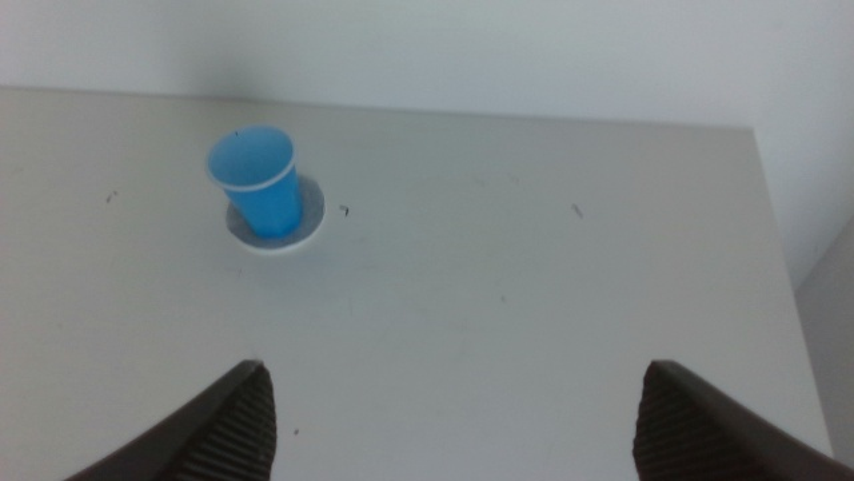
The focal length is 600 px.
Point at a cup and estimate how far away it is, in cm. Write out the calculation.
Pixel: (250, 158)
Edges: (245, 127), (262, 237)
Apparent size = sqrt((262 - 245)^2 + (237 - 127)^2) = 111 px
Real size: about 9.4 cm
Distance = focal length * real size / apparent size = 600 * 9.4 / 111 = 50.8 cm
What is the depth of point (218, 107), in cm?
63.3
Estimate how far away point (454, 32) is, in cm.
55.2
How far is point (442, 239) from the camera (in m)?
0.538
